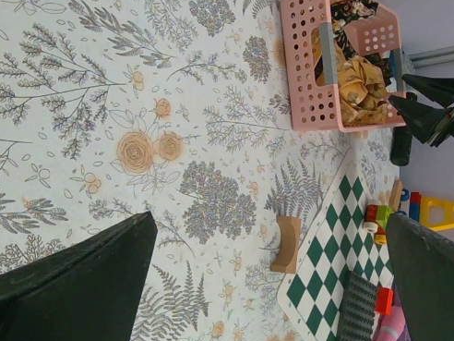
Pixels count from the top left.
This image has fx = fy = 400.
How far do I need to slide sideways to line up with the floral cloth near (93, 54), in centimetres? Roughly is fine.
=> Roughly 15 cm left for the floral cloth near (93, 54).
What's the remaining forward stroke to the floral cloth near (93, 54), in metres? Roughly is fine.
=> Roughly 0.22 m.
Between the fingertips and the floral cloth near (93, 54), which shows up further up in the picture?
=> The floral cloth near (93, 54) is further up in the picture.
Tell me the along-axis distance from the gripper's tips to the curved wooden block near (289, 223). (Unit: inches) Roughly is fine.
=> The curved wooden block near (289, 223): 8 in.
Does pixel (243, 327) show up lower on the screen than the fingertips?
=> Yes.
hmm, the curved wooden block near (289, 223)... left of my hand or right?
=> Right, as far as I can tell.
